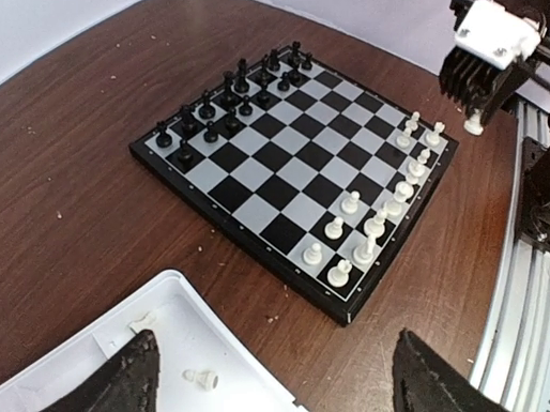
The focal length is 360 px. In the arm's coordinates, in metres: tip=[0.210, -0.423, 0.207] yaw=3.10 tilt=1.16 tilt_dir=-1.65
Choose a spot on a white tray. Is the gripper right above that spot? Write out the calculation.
White tray: pixel (194, 341)
Spot straight below the gripper: (254, 402)
Gap right in the image ~ -0.049 m
Gap up in the image ~ 0.046 m
Image right, in the arm's axes = (cos(yaw), sin(yaw)) = (cos(3.10), sin(3.10)) = (-0.999, 0.042)
Image up, in the arm's axes = (-sin(yaw), cos(yaw)) = (-0.042, -0.999)
Move = gap right * image right + gap up * image up = -0.049 * (-0.999, 0.042) + 0.046 * (-0.042, -0.999) = (0.047, -0.048) m
Target = tip + move = (0.210, -0.423) + (0.047, -0.048) = (0.257, -0.471) m
Length of the move = sqrt(0.047**2 + (-0.048)**2) = 0.067 m
Lined up (within 0.02 m)? 0.067 >= 0.02, so no
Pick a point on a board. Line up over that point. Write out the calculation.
Board: pixel (275, 177)
Spot straight below the gripper: (254, 402)
Gap right in the image ~ 0.012 m
Gap up in the image ~ 0.207 m
Image right, in the arm's axes = (cos(yaw), sin(yaw)) = (cos(3.10), sin(3.10)) = (-0.999, 0.042)
Image up, in the arm's axes = (-sin(yaw), cos(yaw)) = (-0.042, -0.999)
Move = gap right * image right + gap up * image up = 0.012 * (-0.999, 0.042) + 0.207 * (-0.042, -0.999) = (-0.021, -0.206) m
Target = tip + move = (0.210, -0.423) + (-0.021, -0.206) = (0.189, -0.629) m
Length of the move = sqrt((-0.021)**2 + (-0.206)**2) = 0.207 m
Lined up before moving (within 0.02 m)? 0.207 >= 0.02, so no
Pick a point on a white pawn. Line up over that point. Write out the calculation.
White pawn: pixel (339, 273)
Spot straight below the gripper: (254, 402)
Gap right in the image ~ 0.067 m
Gap up in the image ~ 0.104 m
Image right, in the arm's axes = (cos(yaw), sin(yaw)) = (cos(3.10), sin(3.10)) = (-0.999, 0.042)
Image up, in the arm's axes = (-sin(yaw), cos(yaw)) = (-0.042, -0.999)
Move = gap right * image right + gap up * image up = 0.067 * (-0.999, 0.042) + 0.104 * (-0.042, -0.999) = (-0.071, -0.101) m
Target = tip + move = (0.210, -0.423) + (-0.071, -0.101) = (0.139, -0.524) m
Length of the move = sqrt((-0.071)**2 + (-0.101)**2) = 0.123 m
Lined up before moving (within 0.02 m)? 0.123 >= 0.02, so no
